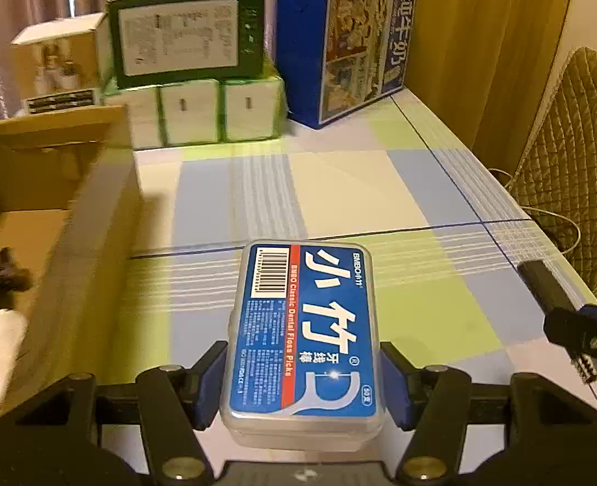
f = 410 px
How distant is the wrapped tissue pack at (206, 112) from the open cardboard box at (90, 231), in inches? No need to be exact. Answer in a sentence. The distance of the open cardboard box at (90, 231) from the wrapped tissue pack at (206, 112) is about 12 in.
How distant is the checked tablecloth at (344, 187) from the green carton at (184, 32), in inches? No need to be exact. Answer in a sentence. The distance of the green carton at (184, 32) from the checked tablecloth at (344, 187) is about 11 in.
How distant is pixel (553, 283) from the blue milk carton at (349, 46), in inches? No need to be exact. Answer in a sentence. The distance of the blue milk carton at (349, 46) from pixel (553, 283) is about 20 in.
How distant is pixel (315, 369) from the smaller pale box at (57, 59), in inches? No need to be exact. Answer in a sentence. The distance of the smaller pale box at (57, 59) from pixel (315, 369) is about 22 in.
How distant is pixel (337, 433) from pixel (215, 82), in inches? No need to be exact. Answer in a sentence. The distance of pixel (215, 82) from pixel (337, 433) is about 20 in.
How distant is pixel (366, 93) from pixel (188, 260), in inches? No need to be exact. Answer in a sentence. The distance of pixel (188, 260) from pixel (366, 93) is about 18 in.
